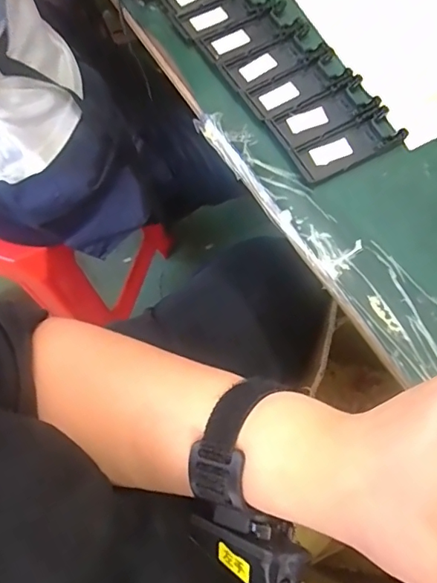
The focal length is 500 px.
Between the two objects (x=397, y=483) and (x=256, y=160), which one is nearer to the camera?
(x=397, y=483)

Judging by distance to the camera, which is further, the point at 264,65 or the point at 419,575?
the point at 264,65

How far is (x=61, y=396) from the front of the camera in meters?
0.307

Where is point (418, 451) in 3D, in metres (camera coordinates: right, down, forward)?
(0.078, 0.062, 0.193)

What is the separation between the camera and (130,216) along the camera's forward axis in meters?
0.665

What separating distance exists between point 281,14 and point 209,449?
0.439 meters

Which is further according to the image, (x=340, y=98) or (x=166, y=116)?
(x=166, y=116)

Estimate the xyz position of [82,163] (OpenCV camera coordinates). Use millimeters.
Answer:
(-164, -156, 612)

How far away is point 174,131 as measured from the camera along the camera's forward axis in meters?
0.629

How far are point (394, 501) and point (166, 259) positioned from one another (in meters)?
1.087

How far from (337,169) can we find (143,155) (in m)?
0.289

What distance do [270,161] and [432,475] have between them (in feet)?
1.057

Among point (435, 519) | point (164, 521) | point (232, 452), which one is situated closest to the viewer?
point (435, 519)

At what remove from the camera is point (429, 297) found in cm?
40.0

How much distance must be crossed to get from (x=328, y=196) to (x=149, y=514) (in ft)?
0.958

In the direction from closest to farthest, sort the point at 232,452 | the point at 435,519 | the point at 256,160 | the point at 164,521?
the point at 435,519 → the point at 232,452 → the point at 164,521 → the point at 256,160

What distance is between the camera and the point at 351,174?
17.29 inches

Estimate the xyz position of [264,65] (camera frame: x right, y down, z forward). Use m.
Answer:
(0.045, -0.217, 0.482)

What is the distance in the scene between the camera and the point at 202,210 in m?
1.226

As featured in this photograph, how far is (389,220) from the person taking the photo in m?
0.425

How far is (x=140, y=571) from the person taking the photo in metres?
0.304

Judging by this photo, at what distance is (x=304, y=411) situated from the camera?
0.844ft

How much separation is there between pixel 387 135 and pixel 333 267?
0.136m
